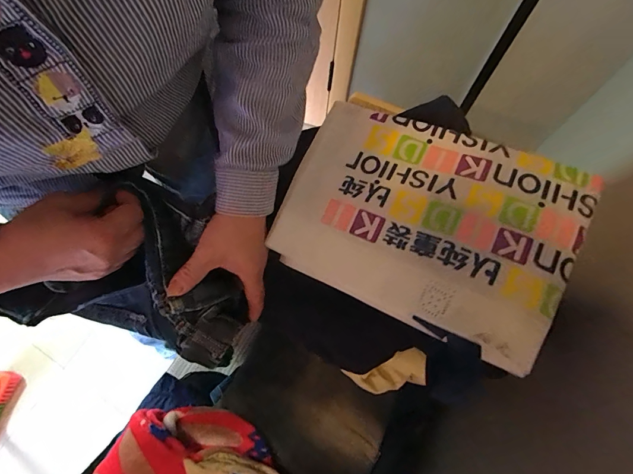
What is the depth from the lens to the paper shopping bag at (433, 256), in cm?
31.9
